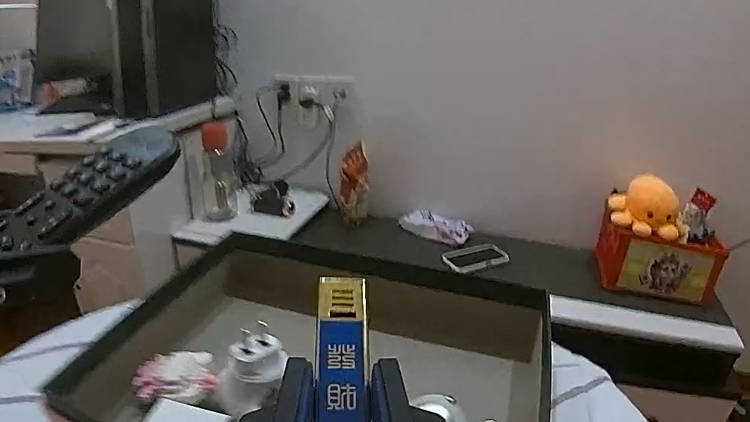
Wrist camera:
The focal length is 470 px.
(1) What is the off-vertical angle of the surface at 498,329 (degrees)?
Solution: 21
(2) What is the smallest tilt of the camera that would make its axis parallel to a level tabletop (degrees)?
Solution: 23
